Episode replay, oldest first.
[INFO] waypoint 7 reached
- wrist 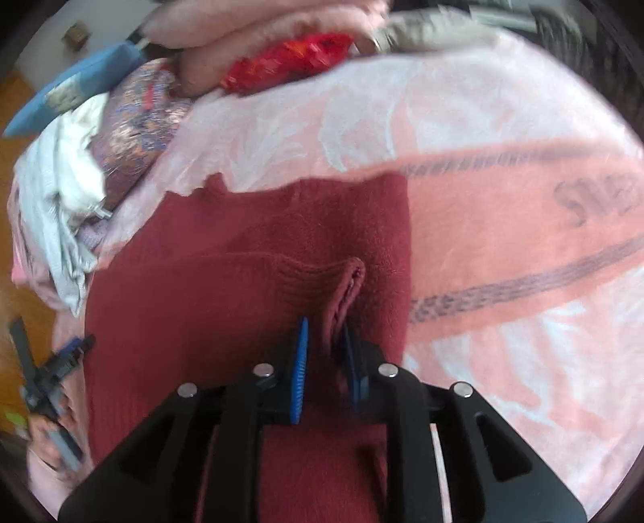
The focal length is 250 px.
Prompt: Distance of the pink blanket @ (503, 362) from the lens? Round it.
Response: Somewhere near 0.11 m.

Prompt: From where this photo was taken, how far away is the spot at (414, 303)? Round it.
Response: Depth: 0.14 m.

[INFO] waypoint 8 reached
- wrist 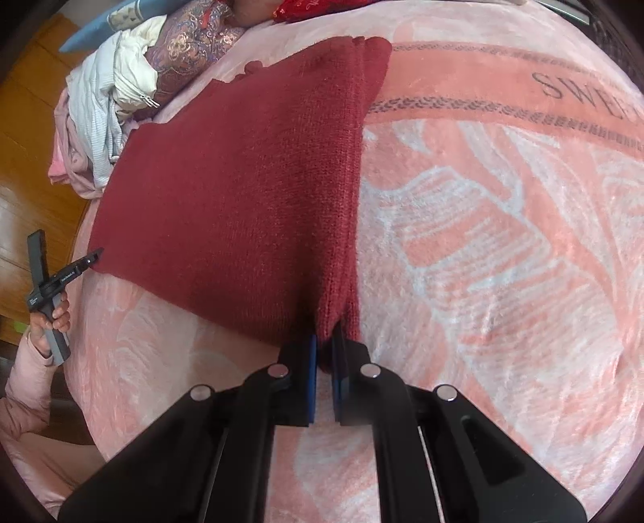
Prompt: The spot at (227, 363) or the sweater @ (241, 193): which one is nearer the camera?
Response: The closer one is the spot at (227, 363).

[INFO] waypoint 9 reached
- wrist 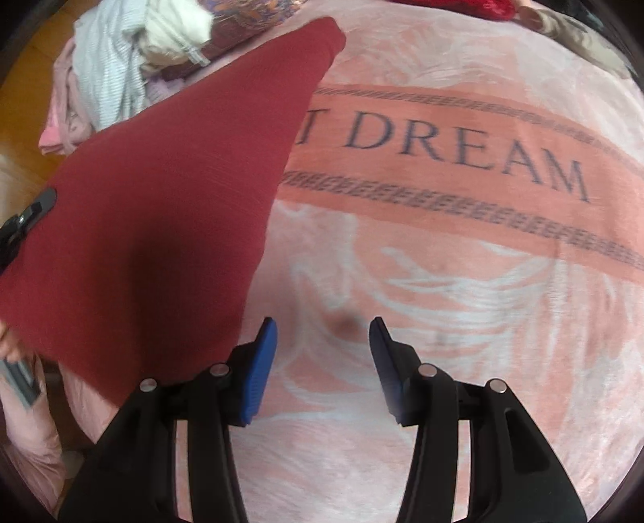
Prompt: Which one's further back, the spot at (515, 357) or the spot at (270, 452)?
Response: That would be the spot at (270, 452).

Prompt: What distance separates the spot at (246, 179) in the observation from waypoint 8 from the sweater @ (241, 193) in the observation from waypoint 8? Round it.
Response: Somewhere around 0.01 m.

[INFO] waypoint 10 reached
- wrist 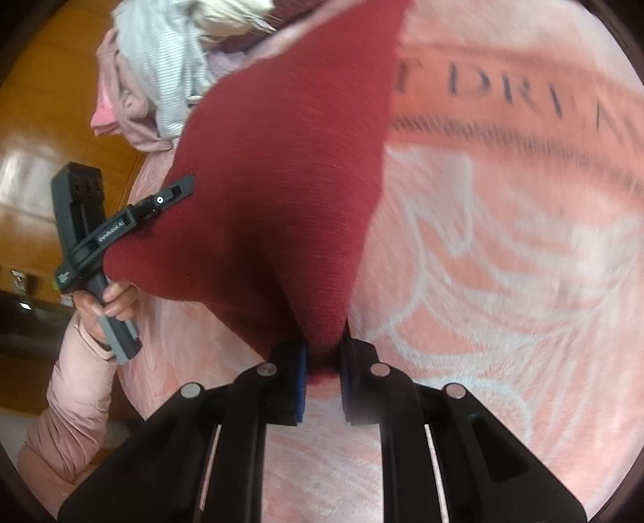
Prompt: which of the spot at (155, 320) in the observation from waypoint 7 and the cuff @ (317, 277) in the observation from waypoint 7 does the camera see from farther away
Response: The spot at (155, 320) in the observation from waypoint 7 is more distant.

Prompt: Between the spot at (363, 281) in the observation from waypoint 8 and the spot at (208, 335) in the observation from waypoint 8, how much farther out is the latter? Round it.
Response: About 0.03 m further away.

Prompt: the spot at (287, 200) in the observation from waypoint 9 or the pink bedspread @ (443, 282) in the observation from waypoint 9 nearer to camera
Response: It's the pink bedspread @ (443, 282) in the observation from waypoint 9.

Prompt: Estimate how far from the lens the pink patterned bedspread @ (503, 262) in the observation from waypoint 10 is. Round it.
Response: Looks like 0.10 m.

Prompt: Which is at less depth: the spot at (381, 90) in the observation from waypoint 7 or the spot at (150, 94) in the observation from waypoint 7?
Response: The spot at (381, 90) in the observation from waypoint 7, it seems.

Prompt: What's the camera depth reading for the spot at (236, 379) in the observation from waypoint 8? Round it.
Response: It's about 0.13 m away.

